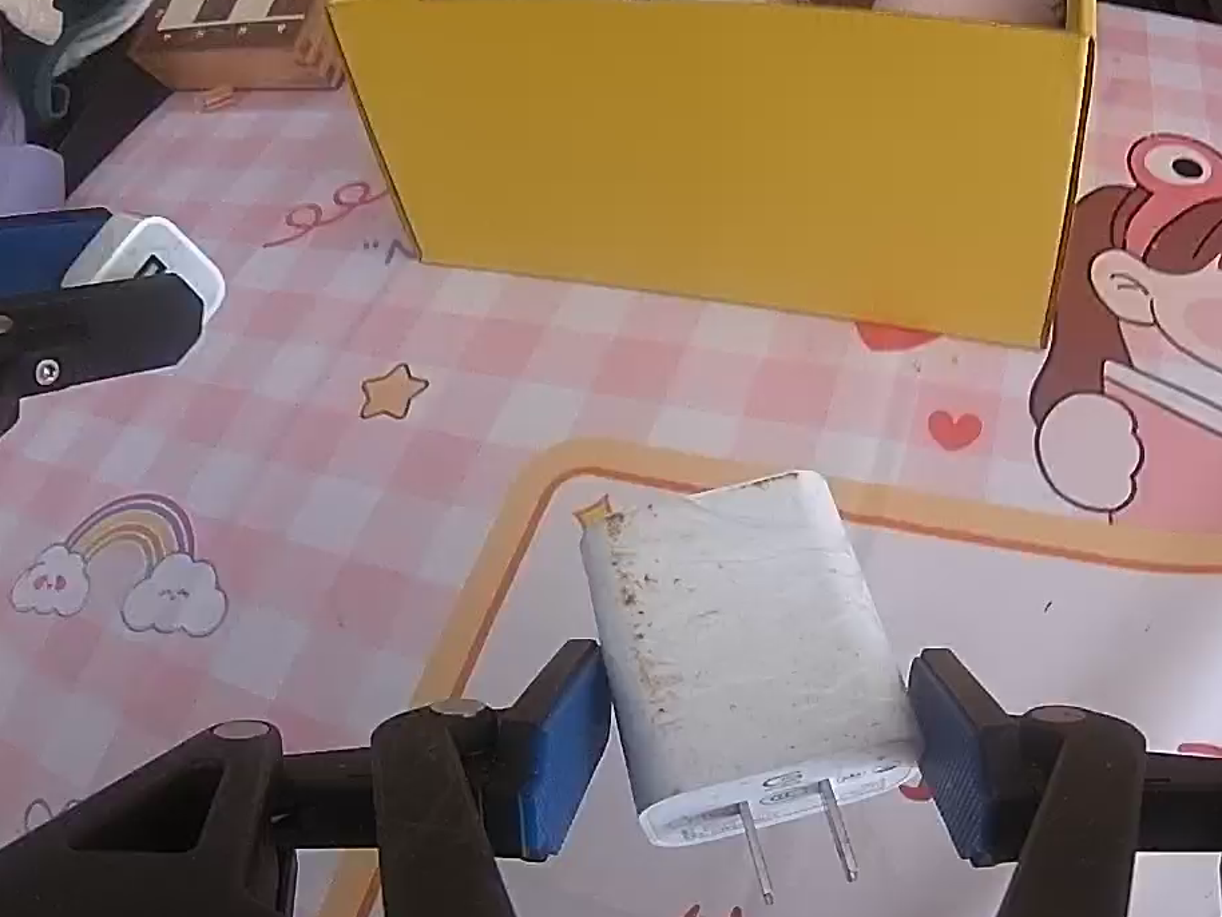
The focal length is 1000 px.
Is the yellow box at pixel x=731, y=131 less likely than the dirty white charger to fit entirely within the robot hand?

yes

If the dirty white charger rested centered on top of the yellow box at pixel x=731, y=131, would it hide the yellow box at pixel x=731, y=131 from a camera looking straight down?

no

